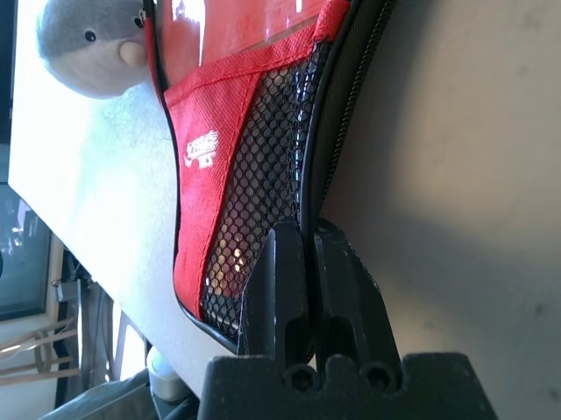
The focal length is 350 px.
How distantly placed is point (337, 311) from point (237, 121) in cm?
9.7

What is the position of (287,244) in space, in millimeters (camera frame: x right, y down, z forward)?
(4, 10, 103)

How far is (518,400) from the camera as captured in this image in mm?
113

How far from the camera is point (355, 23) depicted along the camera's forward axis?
112 millimetres

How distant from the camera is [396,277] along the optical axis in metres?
0.144

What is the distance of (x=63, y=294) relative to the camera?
1.469 m

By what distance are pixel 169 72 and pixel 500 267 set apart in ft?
0.704

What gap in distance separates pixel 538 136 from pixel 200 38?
0.171 meters

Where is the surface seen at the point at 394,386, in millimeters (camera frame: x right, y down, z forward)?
(21, 32, 62)

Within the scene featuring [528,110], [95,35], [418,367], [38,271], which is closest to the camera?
[418,367]

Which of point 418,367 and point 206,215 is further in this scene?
point 206,215

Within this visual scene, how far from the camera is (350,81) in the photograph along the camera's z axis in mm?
118

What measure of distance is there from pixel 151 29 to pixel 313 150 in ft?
0.589

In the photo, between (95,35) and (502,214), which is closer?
(502,214)

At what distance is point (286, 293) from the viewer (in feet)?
0.282

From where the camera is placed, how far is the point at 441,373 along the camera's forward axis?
62 millimetres

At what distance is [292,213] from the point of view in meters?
0.132

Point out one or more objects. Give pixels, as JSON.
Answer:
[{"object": "mesh pocket", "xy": [308, 233]}]
